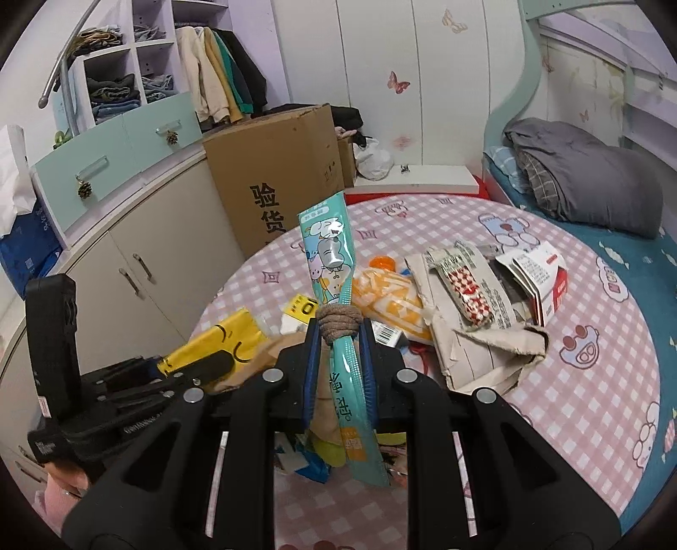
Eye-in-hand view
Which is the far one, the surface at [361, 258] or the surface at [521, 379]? The surface at [361, 258]
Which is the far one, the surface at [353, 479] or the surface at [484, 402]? The surface at [353, 479]
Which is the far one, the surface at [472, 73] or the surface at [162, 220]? The surface at [472, 73]
